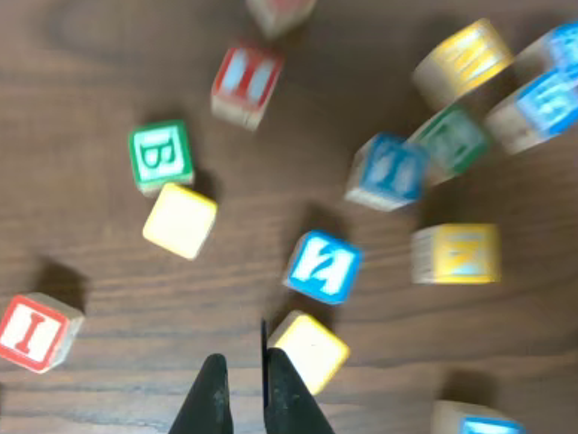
[INFO] the green-edged block near (161, 163) lateral position vs fingertips: left: 4.0 cm
[INFO] end effector approach distance the green-edged block near (161, 163): 17.2 cm
